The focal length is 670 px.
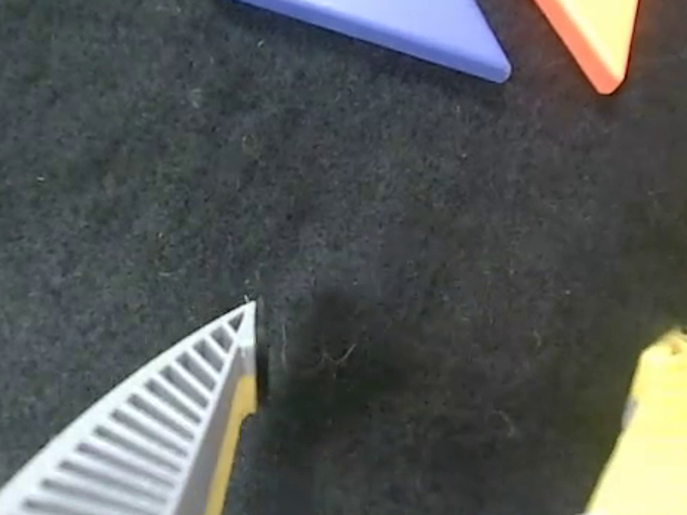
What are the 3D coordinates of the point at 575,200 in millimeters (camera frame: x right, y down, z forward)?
(47, -12, 142)

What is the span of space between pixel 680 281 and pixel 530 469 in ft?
0.158

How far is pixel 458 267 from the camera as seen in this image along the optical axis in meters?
0.140

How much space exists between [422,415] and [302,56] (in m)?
0.078

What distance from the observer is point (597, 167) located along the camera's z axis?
14.3 cm

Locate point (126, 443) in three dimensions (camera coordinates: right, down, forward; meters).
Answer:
(-0.030, 0.025, 0.092)

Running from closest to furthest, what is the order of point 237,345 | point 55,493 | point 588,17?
point 55,493
point 237,345
point 588,17

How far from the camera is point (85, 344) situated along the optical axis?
0.137 m

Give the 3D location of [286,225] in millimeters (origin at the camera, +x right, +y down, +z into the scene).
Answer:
(-12, -7, 140)

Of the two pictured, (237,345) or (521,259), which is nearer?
(237,345)

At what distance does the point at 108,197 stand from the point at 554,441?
0.338ft

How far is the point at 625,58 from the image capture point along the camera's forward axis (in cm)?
13.6

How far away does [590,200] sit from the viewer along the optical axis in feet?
0.466

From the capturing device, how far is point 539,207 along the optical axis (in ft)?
0.465

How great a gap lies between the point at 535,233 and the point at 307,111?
54mm

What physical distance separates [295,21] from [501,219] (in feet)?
0.199

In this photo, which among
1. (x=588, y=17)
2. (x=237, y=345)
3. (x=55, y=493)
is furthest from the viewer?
(x=588, y=17)

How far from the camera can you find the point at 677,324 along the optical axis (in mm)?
141

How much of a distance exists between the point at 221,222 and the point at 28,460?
0.062 meters

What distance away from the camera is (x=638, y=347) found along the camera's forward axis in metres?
0.140

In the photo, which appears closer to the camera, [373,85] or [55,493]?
[55,493]

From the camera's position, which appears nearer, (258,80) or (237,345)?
(237,345)

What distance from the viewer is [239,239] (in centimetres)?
13.9
